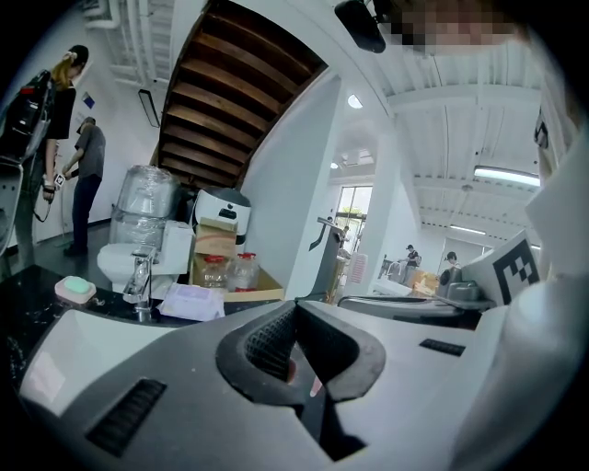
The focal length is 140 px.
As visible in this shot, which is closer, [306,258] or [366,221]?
[306,258]

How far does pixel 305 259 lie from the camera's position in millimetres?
947

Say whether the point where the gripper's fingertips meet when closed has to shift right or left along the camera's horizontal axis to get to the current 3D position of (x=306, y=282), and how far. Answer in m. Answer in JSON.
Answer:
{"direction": "right", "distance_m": 0.117}

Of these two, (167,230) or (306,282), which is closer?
(167,230)

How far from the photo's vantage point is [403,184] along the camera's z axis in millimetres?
2422

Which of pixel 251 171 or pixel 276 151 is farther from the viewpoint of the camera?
pixel 251 171

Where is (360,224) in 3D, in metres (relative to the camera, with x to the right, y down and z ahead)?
(2.780, -0.446, 5.538)

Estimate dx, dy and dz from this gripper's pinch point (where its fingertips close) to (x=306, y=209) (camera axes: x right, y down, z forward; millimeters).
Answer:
(76, -222, 805)

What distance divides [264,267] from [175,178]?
121.6 centimetres

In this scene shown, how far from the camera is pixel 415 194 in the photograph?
102.05 inches

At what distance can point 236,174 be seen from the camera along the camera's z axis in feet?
6.590

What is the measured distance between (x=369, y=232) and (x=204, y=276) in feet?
5.102

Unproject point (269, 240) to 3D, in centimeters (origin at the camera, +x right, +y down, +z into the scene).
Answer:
(-22.0, 5.3, 120.3)

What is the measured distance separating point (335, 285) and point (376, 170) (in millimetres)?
1521

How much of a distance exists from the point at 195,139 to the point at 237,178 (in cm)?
87.4

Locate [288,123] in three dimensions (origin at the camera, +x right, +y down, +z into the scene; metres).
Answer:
(-0.073, -1.386, 1.467)

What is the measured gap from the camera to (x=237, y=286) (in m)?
1.015

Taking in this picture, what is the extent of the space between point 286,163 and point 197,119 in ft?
4.080

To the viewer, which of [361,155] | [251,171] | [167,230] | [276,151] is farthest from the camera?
[361,155]

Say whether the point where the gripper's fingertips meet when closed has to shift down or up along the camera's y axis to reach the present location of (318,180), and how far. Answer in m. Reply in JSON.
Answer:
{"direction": "up", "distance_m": 0.418}

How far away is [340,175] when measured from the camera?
235.47 inches

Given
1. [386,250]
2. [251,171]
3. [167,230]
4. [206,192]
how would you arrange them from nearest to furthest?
[167,230] < [206,192] < [386,250] < [251,171]

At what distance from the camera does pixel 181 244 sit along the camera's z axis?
31.59 inches

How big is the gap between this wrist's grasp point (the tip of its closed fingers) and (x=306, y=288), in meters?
1.340

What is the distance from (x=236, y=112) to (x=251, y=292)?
1.828 m

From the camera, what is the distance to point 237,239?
1.336 metres

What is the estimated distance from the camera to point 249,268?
109.1cm
